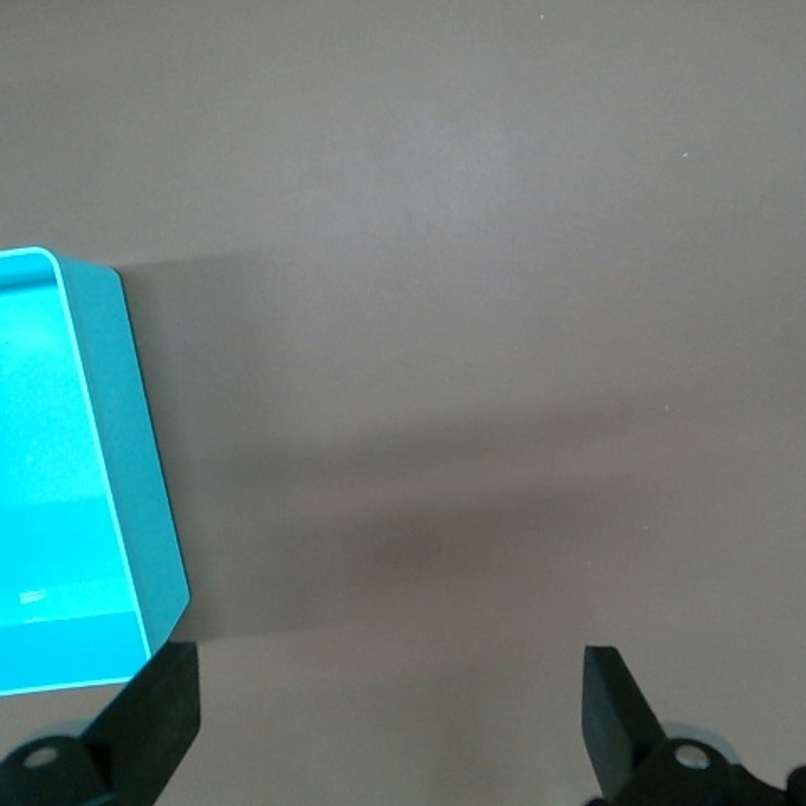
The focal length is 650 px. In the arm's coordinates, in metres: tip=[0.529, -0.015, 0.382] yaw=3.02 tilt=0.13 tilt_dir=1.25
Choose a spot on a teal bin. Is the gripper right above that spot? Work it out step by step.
Teal bin: pixel (136, 455)
Going straight down, the gripper lands at: (434, 382)
Gap right in the picture ≈ -0.231 m
Gap up in the picture ≈ -0.041 m
Picture right, in the arm's axes = (cos(yaw), sin(yaw)) = (cos(3.02), sin(3.02)) = (-0.993, 0.121)
Picture up, in the arm's axes = (-sin(yaw), cos(yaw)) = (-0.121, -0.993)
Move = gap right × picture right + gap up × picture up = -0.231 × (-0.993, 0.121) + (-0.041) × (-0.121, -0.993) = (0.234, 0.013) m
New position = tip + move = (0.529, -0.015) + (0.234, 0.013) = (0.763, -0.002) m
Distance to move = √(0.234² + 0.013²) = 0.234 m
Lined up (within 0.02 m)? 0.234 ≥ 0.02, so no
